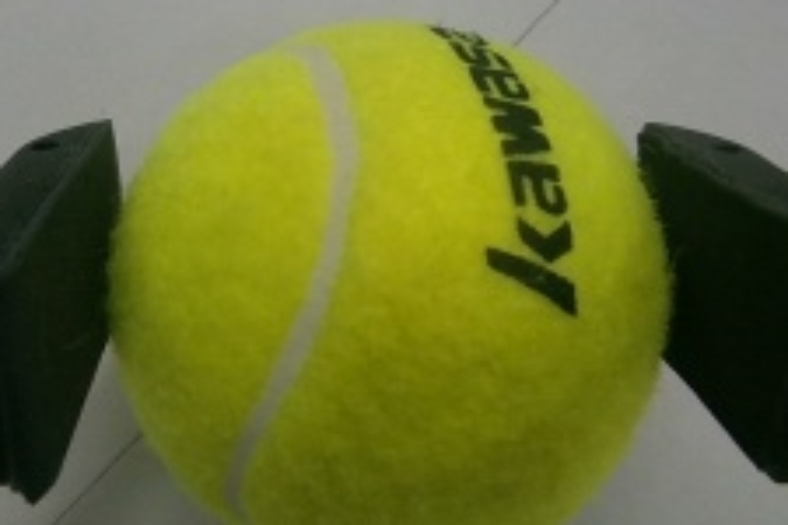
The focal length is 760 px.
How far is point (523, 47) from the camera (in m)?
0.150
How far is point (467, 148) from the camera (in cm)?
6.5
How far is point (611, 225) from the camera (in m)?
0.069
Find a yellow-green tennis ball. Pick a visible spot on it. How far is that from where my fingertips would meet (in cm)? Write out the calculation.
Where the fingertips would meet: pixel (359, 208), depth ≈ 10.8 cm
Yellow-green tennis ball: pixel (390, 302), depth ≈ 6.2 cm
Forward = object depth − fingertip depth = 6.2 − 10.8 = -4.6 cm
Right of the fingertips ≈ 0.1 cm
Down from the fingertips ≈ 1.0 cm
Total distance = √(forward² + right² + down²) = √((-4.6)² + 0.1² + 1.0²) = 4.7 cm
